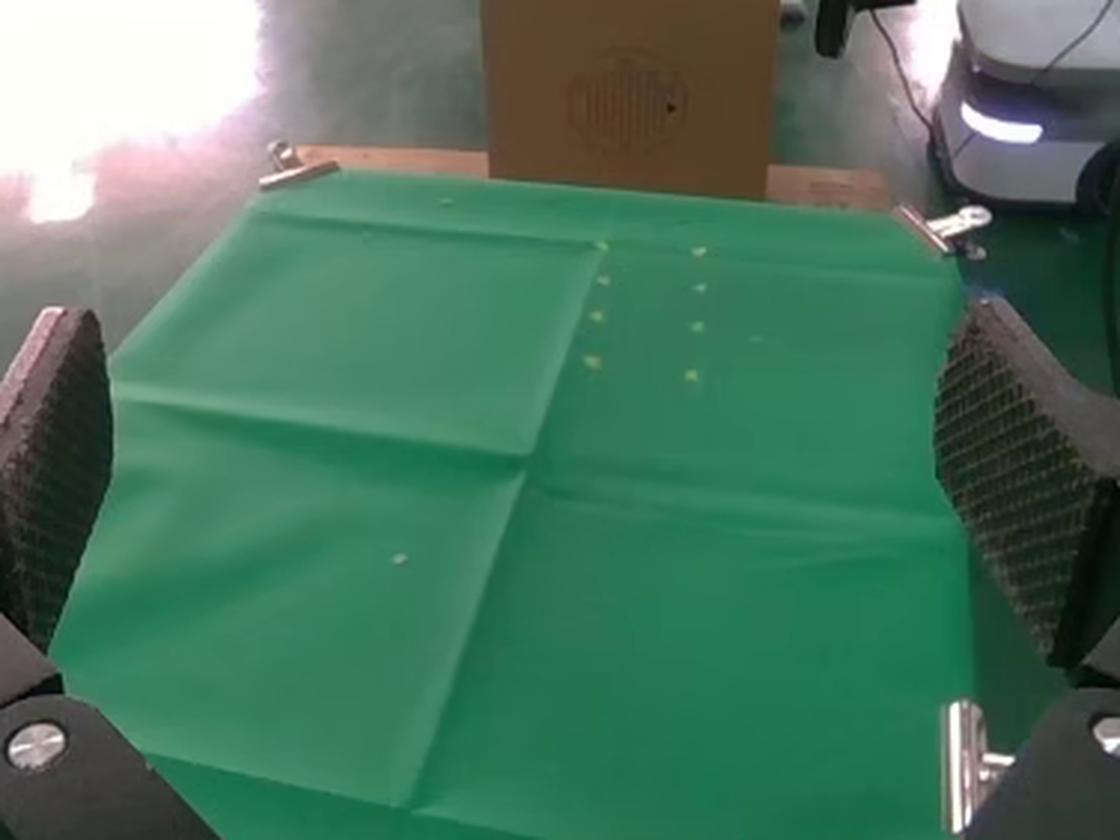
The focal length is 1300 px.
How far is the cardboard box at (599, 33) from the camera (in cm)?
177.2
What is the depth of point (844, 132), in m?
2.63
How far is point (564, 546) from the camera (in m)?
0.78
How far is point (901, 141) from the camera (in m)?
2.61
